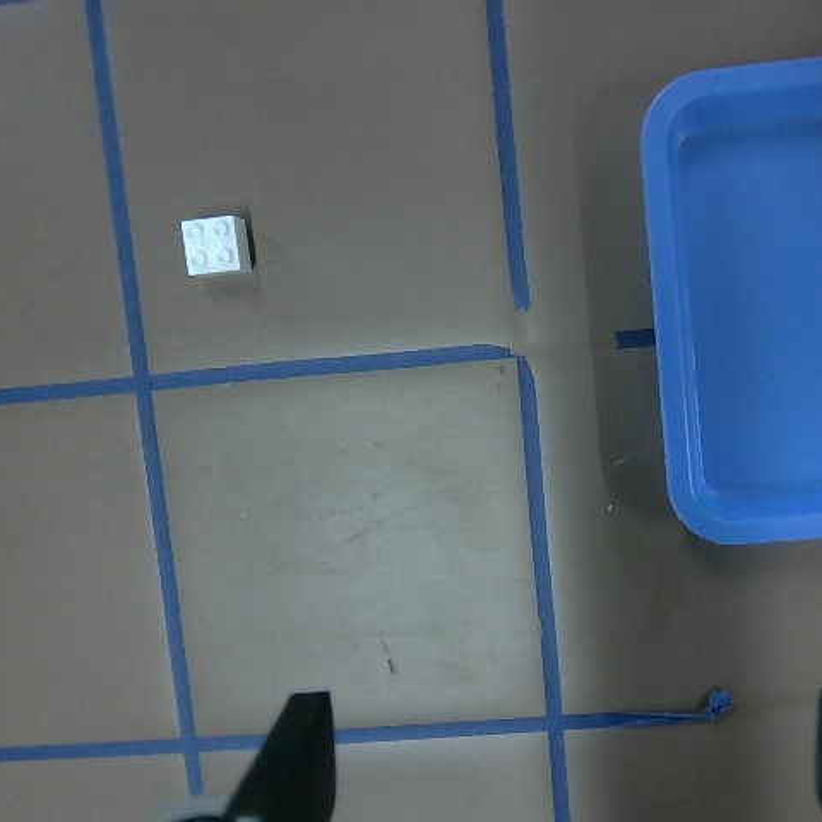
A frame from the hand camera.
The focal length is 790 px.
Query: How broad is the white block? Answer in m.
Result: 0.04 m.
